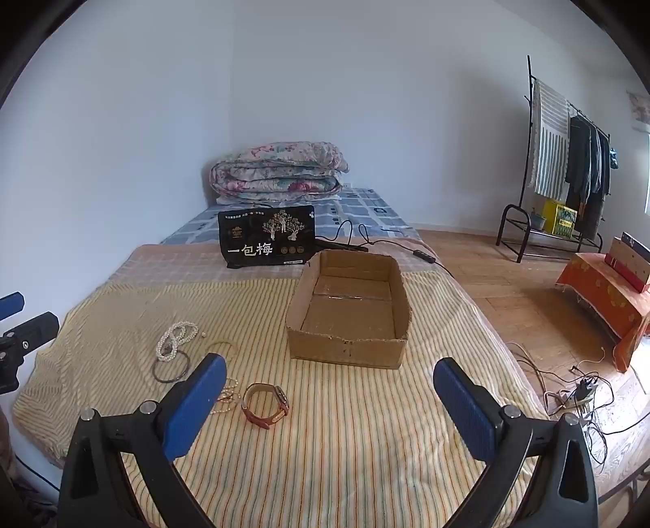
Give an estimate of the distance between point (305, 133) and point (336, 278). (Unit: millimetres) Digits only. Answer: 1399
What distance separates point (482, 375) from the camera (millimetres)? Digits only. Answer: 312
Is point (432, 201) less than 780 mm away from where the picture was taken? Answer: no
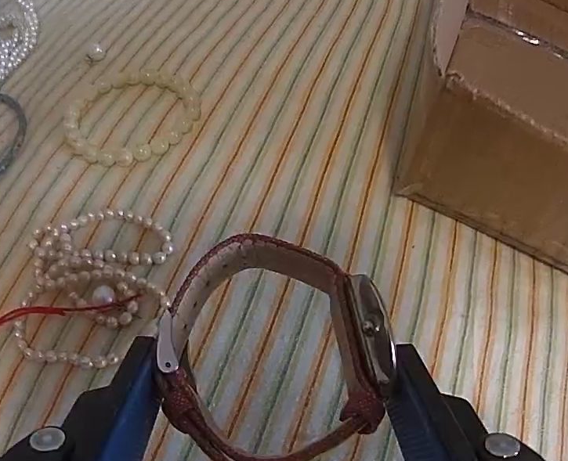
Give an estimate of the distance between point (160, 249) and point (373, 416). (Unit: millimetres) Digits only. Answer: 100
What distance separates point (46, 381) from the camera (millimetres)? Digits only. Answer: 138
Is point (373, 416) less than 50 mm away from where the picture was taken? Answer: no
